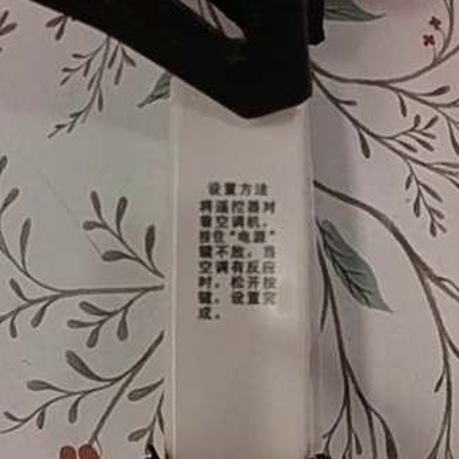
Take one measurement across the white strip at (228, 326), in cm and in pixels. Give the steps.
Actual size ≈ 2.7 cm
Edge pixels: (171, 326), (311, 328)
Size in the image = √((311 − 171)² + (328 − 326)²) = 140 px
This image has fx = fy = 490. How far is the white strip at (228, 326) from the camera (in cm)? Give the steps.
Distance = focal length × actual size ÷ size in the image = 490 × 2.7 ÷ 140 = 9.4 cm
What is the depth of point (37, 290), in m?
0.127
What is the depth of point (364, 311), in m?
0.122
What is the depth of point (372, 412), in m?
0.120
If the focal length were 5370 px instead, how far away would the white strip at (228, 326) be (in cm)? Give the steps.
Distance = focal length × actual size ÷ size in the image = 5370 × 2.7 ÷ 140 = 103.6 cm
